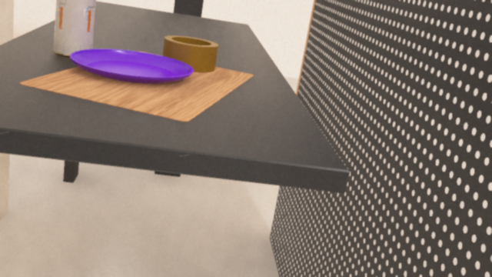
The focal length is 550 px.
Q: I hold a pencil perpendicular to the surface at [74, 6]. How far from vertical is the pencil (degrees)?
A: 90°
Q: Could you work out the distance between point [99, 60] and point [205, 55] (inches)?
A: 7.4 inches
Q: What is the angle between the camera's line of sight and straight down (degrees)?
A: 72°
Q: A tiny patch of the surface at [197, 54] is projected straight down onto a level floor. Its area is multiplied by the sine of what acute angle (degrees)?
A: 0°
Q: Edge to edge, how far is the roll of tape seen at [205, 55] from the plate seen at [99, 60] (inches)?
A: 0.2 inches
